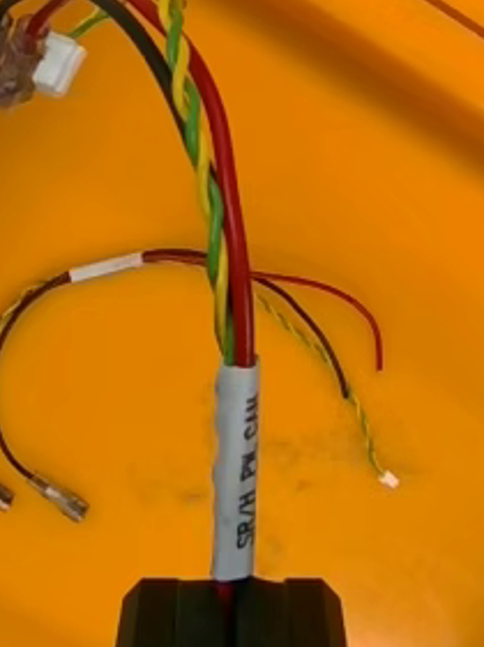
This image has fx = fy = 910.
Q: From the camera, how far is pixel (277, 148) in centimeters?
A: 28.4 cm
Q: Kindly provide the distance between pixel (63, 429) and pixel (187, 346). Use centimeters.
A: 5.2 cm
Q: how far away is pixel (164, 429) from pixel (5, 585)
Use centimeters.
A: 8.3 cm
Q: Please estimate how far pixel (277, 148) lies from pixel (17, 535). Use centimeters.
A: 16.4 cm
